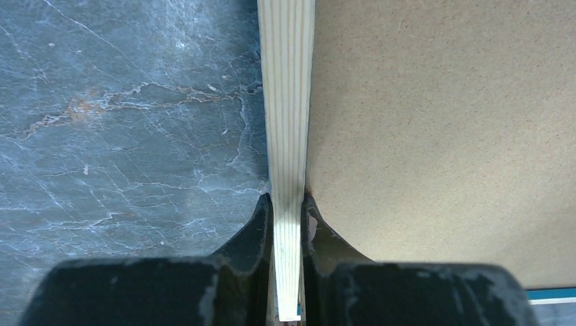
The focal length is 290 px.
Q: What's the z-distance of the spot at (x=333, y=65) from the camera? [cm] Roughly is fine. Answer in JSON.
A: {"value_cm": 11}
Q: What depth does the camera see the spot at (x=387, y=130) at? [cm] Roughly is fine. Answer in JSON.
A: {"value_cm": 13}
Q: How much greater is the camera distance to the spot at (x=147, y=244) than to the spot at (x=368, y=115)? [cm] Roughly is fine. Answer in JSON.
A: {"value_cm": 7}
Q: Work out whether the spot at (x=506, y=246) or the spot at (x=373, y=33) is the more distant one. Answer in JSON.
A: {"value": "spot at (x=506, y=246)"}
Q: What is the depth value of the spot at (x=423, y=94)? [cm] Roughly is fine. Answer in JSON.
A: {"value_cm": 12}
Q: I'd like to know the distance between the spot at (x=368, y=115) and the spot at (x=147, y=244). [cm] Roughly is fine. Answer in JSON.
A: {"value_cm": 16}
